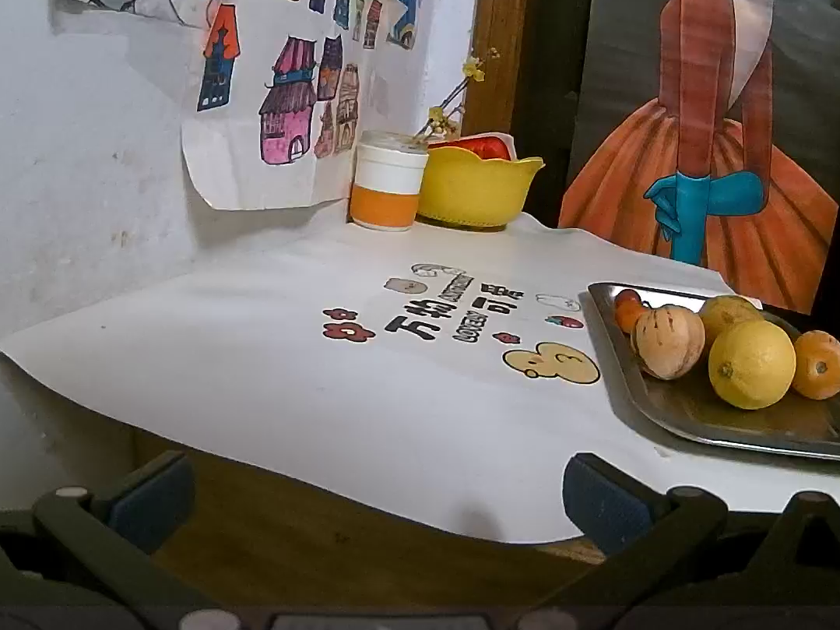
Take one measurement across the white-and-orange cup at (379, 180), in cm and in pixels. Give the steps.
Real span ≈ 7.5 cm
Edge pixels: (355, 177), (419, 186)
Span in pixels = √((419 - 355)² + (186 - 177)²) = 65 px
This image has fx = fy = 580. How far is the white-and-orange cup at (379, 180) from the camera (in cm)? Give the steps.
Distance = focal length · real span / span in pixels = 580 · 7.5 / 65 = 66.9 cm
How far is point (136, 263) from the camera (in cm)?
35.1
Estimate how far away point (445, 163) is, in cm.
67.9
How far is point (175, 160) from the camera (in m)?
0.362
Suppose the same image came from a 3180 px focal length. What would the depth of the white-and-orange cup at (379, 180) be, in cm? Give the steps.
Distance = focal length · real span / span in pixels = 3180 · 7.5 / 65 = 366.9 cm
